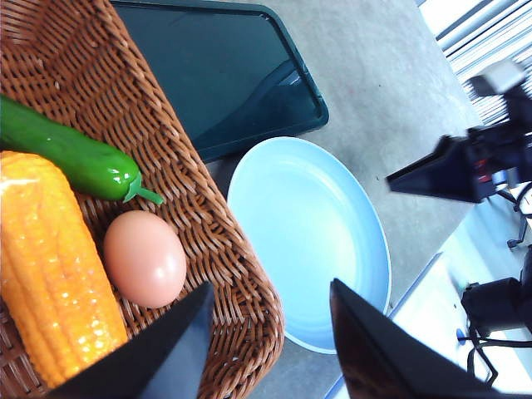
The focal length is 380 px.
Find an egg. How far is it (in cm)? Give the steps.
Pixel: (145, 257)
Edges: (128, 211), (160, 307)
Span in the image = sqrt((160 - 128)^2 + (307 - 211)^2) = 101 px
Physical span: about 6.0 cm
Distance from the camera = focal length * physical span / span in the image = 380 * 6.0 / 101 = 22.6 cm
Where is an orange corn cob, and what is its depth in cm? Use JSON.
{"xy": [54, 265], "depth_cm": 18.0}
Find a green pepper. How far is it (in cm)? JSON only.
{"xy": [71, 153], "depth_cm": 21.8}
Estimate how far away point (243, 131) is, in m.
0.370
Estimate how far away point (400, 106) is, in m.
0.634
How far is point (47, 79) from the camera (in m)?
0.261
